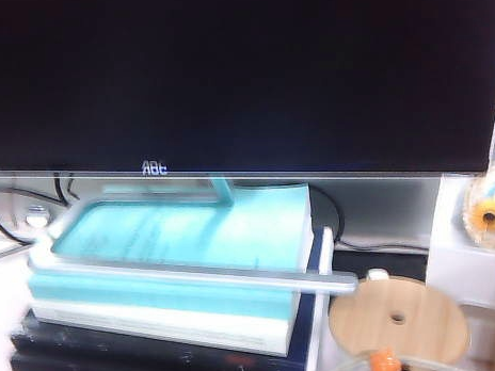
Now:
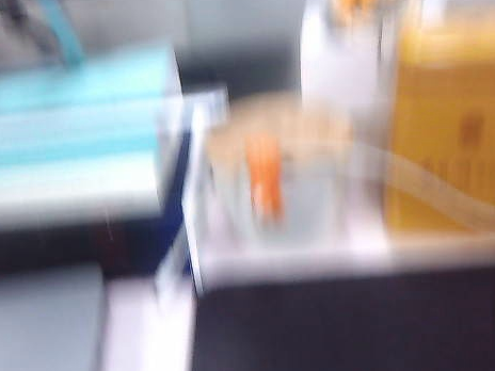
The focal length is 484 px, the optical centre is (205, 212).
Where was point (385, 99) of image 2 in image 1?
out of view
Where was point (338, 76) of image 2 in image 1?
[462, 277]
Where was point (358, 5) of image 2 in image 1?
[489, 228]
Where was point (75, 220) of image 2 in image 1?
[216, 365]
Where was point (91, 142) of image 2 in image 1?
[237, 304]
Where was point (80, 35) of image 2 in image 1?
hidden
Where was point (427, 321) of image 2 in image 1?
out of view
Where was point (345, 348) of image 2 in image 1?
out of view
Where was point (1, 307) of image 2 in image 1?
out of view
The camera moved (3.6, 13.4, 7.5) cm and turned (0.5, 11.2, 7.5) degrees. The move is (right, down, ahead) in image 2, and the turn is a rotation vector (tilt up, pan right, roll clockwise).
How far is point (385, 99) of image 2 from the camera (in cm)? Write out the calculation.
In image 1: out of view, so can't triangulate
Estimated depth ≈ 35.7 cm
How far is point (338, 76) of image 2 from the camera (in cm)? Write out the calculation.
In image 1: (462, 277)
Lens distortion: small
Without the rotation = (462, 277) rotated by (-0.5, -11.2, -7.5) degrees = (357, 250)
Shift in y = 250 - 76 = 174 px
Pixels from centre = 250 - 212 = 38 px
Depth = (focal length · move down - pixels from centre · move ahead) / shift = (484 · 13.4 - 38 · 7.5) / 174 = (6485.6 - 285) / 174 = 6200.6 / 174 = 35.6 cm
